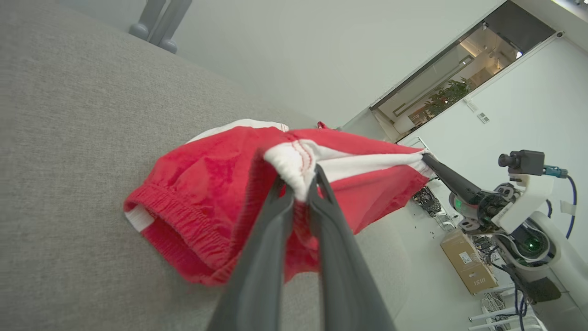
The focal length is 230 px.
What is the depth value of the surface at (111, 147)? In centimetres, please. 18.5 centimetres
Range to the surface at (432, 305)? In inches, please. 58.8 inches
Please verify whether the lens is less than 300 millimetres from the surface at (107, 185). yes
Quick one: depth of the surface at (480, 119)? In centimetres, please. 333.1 centimetres
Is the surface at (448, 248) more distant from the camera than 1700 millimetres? yes
